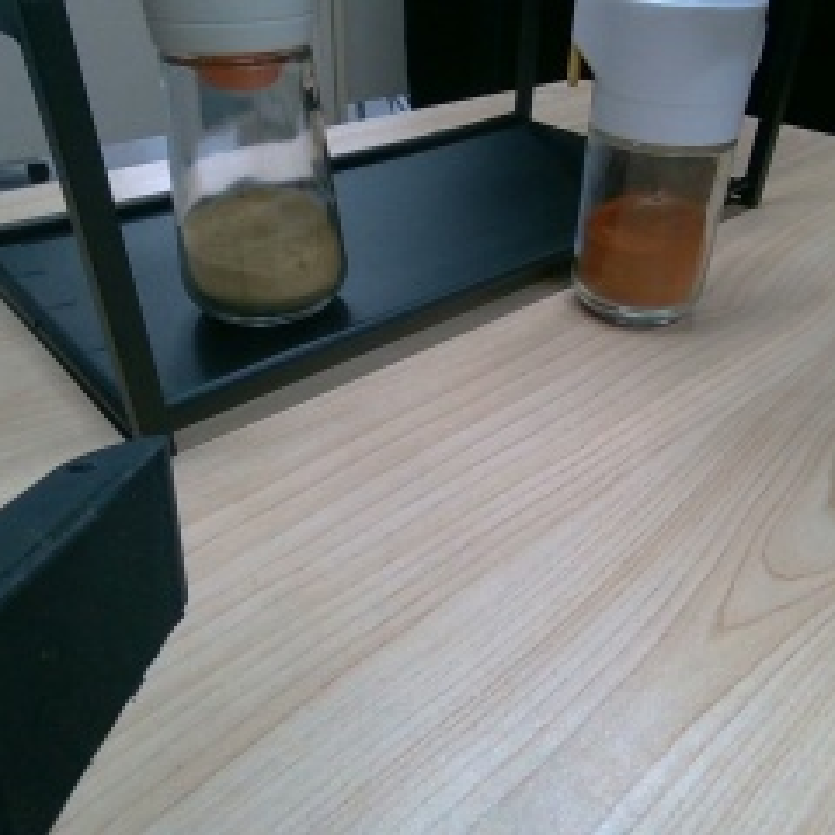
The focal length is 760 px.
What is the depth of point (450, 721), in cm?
18.7
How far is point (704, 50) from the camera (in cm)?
27.9
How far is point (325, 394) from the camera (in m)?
0.308
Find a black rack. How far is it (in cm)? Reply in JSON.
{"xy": [460, 200], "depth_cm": 46.2}
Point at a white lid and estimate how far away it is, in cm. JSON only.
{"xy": [669, 50], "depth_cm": 28.2}
